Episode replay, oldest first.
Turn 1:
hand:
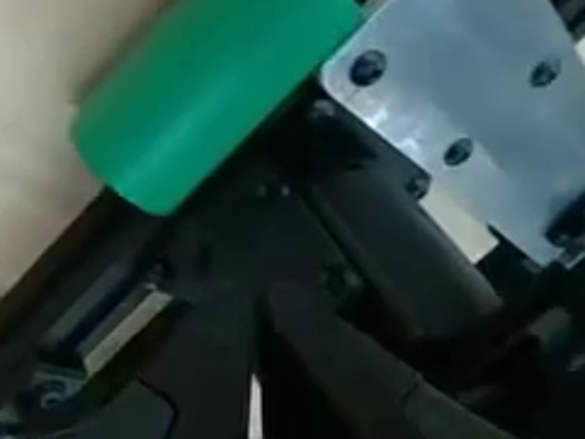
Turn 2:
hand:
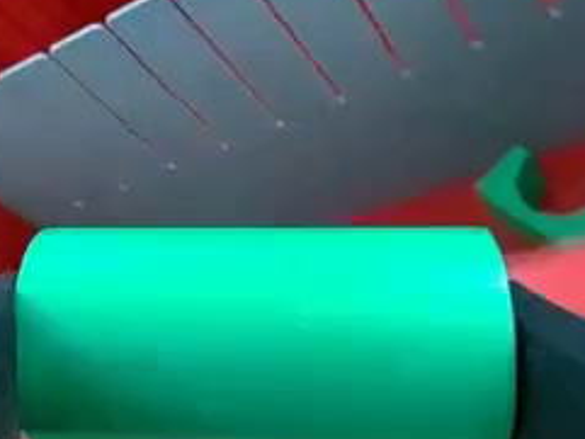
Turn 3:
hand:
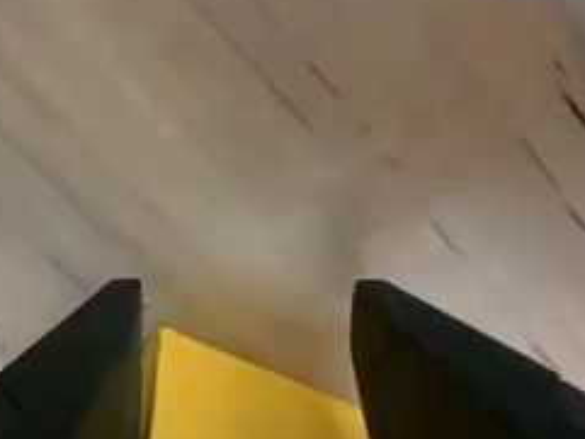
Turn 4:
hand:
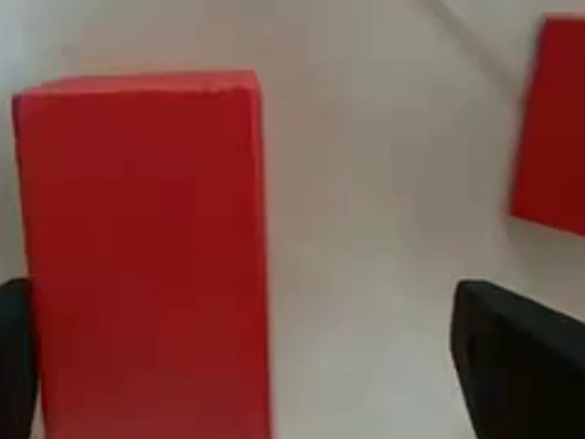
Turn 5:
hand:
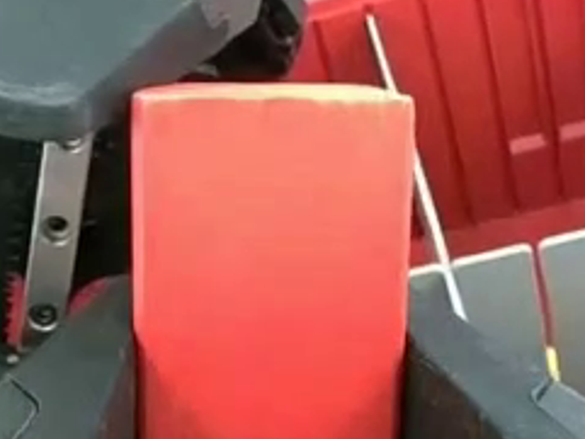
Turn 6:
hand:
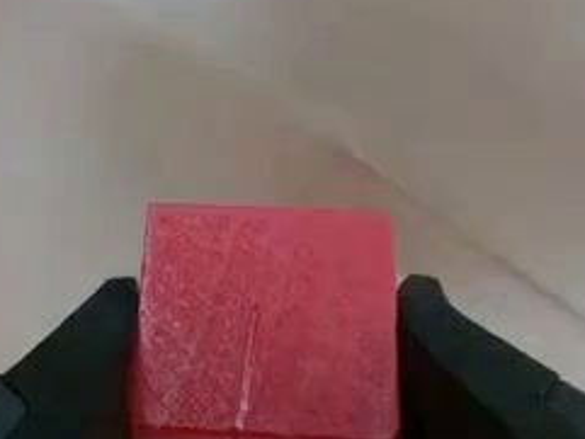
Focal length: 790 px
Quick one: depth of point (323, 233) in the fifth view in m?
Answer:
0.088 m
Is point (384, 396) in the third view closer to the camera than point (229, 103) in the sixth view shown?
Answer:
yes
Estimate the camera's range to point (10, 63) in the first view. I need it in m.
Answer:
0.161 m
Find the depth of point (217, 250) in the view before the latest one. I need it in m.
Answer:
0.087 m
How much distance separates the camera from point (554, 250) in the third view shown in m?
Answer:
0.121 m
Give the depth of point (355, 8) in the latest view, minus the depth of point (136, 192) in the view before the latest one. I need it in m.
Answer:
0.025 m
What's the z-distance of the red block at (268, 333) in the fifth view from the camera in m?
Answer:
0.090 m
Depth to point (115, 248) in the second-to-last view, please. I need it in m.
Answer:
0.182 m
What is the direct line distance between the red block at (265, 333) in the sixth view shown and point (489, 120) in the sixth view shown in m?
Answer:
0.047 m
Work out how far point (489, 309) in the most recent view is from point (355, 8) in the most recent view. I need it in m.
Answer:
0.049 m
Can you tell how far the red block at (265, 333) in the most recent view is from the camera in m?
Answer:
0.090 m
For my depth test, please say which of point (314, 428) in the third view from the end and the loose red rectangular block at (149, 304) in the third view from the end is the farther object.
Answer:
point (314, 428) in the third view from the end
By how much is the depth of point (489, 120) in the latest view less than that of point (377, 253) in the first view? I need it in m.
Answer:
0.037 m
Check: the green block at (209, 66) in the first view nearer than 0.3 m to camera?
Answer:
yes
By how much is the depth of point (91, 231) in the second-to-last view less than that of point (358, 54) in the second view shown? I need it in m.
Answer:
0.165 m
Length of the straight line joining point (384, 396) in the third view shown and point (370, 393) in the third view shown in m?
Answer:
0.005 m
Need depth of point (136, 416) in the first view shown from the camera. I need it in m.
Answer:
0.067 m
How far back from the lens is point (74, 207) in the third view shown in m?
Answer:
0.109 m
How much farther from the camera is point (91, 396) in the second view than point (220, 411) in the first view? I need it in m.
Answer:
0.025 m
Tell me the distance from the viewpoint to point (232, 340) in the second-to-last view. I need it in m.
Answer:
0.089 m
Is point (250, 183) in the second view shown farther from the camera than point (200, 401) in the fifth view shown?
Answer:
yes
